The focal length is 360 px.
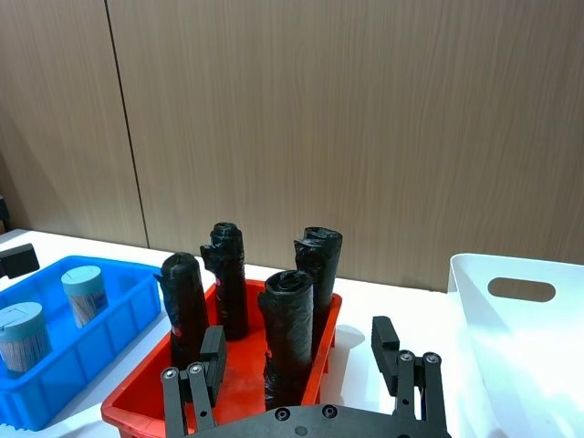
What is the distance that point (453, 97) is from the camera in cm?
48.5

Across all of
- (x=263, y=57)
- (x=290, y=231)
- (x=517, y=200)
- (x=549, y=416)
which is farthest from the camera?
(x=290, y=231)

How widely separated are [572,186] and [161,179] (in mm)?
664

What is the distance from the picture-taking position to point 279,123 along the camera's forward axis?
580 mm

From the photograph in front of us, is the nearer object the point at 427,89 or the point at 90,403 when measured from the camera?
the point at 90,403

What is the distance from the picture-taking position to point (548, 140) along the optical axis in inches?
18.37

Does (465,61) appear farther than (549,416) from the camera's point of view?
Yes

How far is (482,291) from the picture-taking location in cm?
47.5

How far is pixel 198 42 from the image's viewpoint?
1.887 feet

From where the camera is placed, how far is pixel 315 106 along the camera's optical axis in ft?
1.809

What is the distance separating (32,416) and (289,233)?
16.69 inches

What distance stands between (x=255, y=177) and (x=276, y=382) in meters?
0.371

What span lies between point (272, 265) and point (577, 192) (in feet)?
1.583

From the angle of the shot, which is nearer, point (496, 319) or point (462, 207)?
point (496, 319)

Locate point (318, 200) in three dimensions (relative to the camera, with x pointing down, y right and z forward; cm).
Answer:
(-3.2, 4.7, 60.6)

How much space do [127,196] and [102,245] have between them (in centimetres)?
13.8

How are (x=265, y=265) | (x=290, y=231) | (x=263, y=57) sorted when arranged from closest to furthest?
(x=263, y=57) → (x=290, y=231) → (x=265, y=265)

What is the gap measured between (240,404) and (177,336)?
105 millimetres

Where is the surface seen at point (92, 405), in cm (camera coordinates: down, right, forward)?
(20.7, -22.0, 39.6)

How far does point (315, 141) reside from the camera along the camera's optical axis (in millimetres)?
571

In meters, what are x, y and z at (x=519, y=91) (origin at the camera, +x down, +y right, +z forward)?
(-0.164, 0.295, 0.458)

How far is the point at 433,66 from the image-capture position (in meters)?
0.480

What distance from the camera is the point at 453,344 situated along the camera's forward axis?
0.395m
